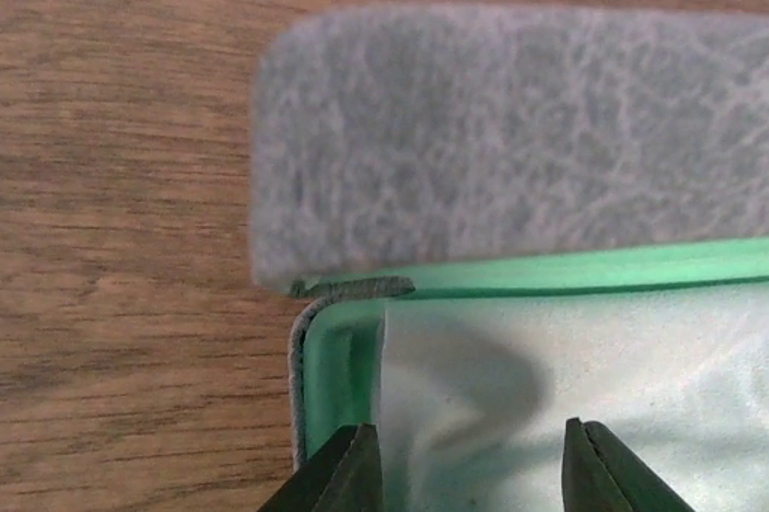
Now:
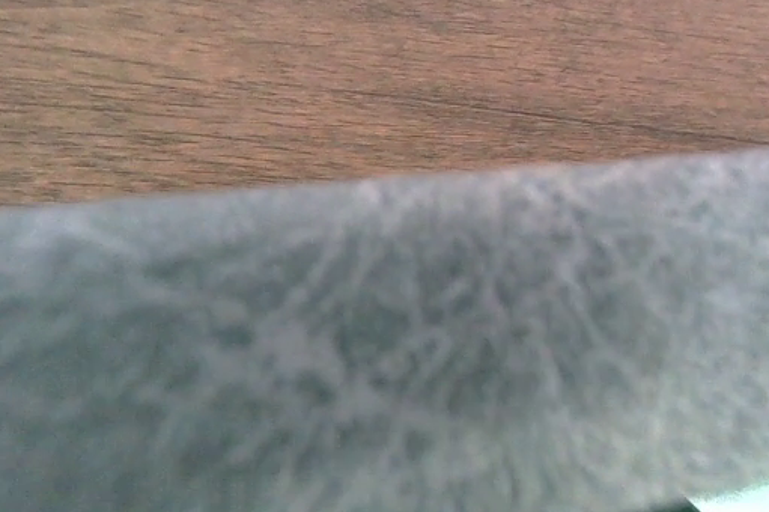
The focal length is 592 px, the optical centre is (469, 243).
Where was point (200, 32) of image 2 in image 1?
out of view
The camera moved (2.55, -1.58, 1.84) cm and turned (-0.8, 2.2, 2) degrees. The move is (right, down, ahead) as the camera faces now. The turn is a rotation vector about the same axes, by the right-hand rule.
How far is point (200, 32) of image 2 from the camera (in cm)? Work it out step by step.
Same point in image 1: out of view, so can't triangulate
Depth: about 10.9 cm
